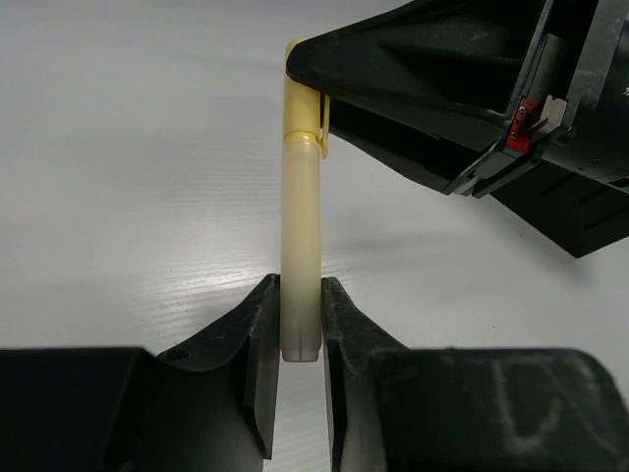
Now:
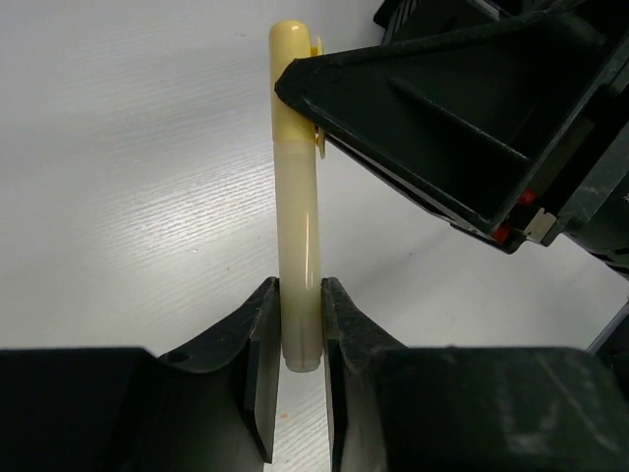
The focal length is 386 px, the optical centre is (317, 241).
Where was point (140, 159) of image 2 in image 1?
[258, 172]
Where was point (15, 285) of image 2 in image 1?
[131, 243]
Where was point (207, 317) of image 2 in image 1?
hidden
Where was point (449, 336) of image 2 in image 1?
hidden
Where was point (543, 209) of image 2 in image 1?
moved
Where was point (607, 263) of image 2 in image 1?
moved
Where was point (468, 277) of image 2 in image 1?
hidden
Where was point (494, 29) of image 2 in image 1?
moved
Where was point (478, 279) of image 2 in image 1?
hidden
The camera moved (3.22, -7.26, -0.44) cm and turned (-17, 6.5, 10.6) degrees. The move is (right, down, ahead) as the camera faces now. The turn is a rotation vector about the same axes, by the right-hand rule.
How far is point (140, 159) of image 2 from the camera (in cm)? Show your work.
In image 1: (258, 172)
Lens distortion: small
With the camera's turn undone = (258, 172) rotated by (17, -6.5, -10.6) degrees = (179, 59)
Parallax in y = 59 - 159 = -100 px
Pixels from centre = 59 - 241 = -182 px
Depth = (focal length × move down - pixels from centre × move ahead) / parallax = (386 × (-7.26) - (-182) × (-0.44)) / (-100) = (-2802.36 - 80.08) / (-100) = -2882.44 / (-100) = 28.8 cm
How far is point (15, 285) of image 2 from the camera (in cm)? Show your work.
In image 1: (131, 243)
Lens distortion: small
With the camera's turn undone = (131, 243) rotated by (17, -6.5, -10.6) degrees = (60, 165)
Parallax in y = 165 - 285 = -120 px
Pixels from centre = 165 - 241 = -76 px
Depth = (focal length × move down - pixels from centre × move ahead) / parallax = (386 × (-7.26) - (-76) × (-0.44)) / (-120) = (-2802.36 - 33.44) / (-120) = -2835.8 / (-120) = 23.6 cm
